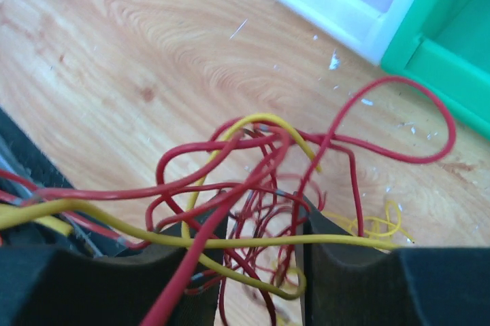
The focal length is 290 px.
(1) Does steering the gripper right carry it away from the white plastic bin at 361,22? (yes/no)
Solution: no
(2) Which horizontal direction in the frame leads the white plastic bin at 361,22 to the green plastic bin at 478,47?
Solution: right
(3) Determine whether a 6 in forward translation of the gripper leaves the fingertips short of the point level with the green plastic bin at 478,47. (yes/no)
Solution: no
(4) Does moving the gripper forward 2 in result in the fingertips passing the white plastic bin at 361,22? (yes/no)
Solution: no
